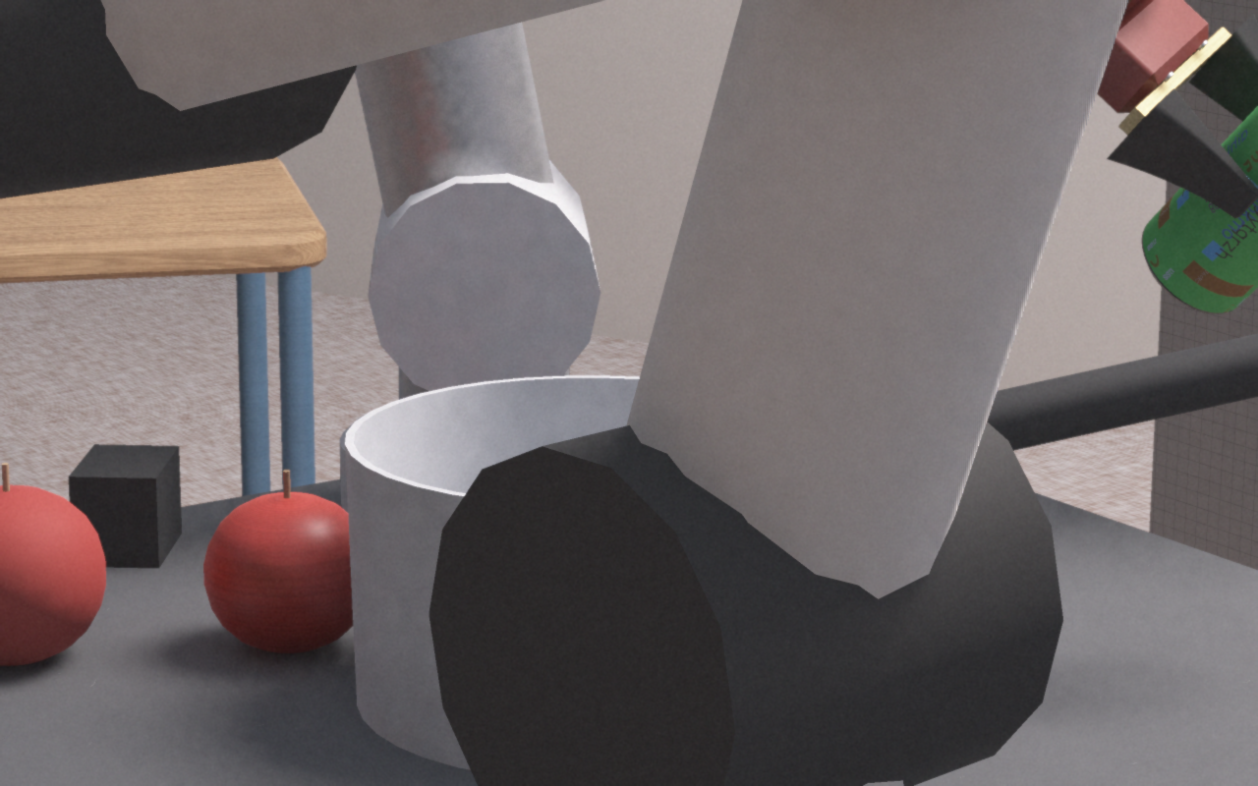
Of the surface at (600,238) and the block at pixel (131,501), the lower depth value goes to the block at pixel (131,501).
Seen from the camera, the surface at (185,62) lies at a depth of 70.9 centimeters.
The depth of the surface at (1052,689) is 111.5 centimeters.
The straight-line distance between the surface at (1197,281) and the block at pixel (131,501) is 45.6 centimeters.
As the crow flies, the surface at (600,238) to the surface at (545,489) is 350.7 centimeters.
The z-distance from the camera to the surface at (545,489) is 68.5 centimeters.
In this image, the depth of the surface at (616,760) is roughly 68.3 centimeters.
